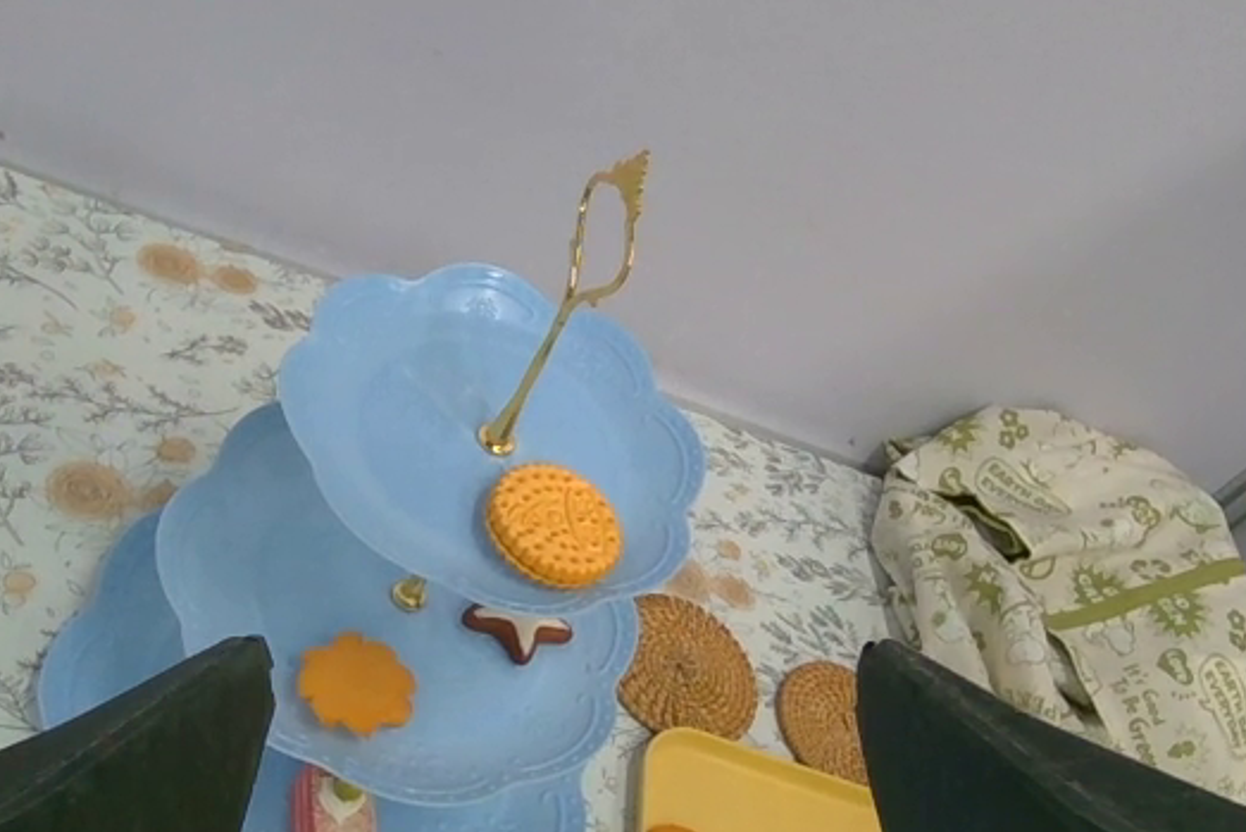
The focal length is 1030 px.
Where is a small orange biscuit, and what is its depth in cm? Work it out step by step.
Pixel: (551, 523)
Edge pixels: (492, 496), (618, 559)
Apparent span = sqrt((618 - 492)**2 + (559 - 496)**2) = 141 px
True span ~ 4.6 cm
Distance from the camera = focal length * true span / apparent span = 1030 * 4.6 / 141 = 33.6 cm
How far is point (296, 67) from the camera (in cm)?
63.0
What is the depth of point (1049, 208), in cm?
71.9
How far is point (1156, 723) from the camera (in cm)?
72.1
